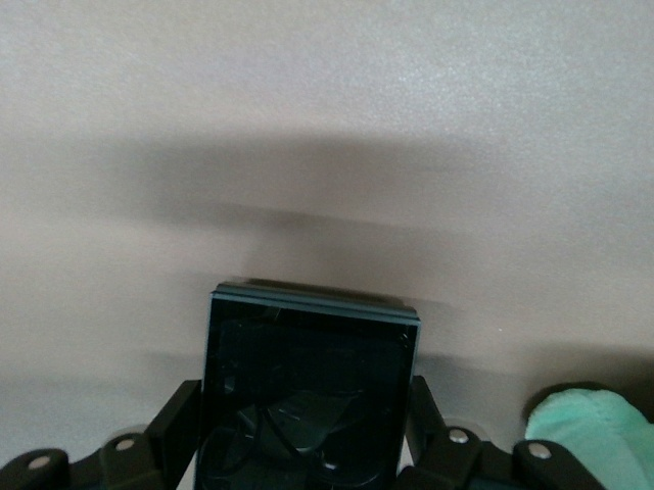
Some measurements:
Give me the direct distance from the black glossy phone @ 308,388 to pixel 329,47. Just about 11.1 centimetres.
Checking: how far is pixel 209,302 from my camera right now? Roughly 13.4 centimetres.
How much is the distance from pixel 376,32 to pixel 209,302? roughly 10.1 centimetres
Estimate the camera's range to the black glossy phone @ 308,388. 13.4 centimetres or so.
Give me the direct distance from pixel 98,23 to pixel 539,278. ~16.8 centimetres
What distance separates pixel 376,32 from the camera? It's about 11.8 centimetres away.
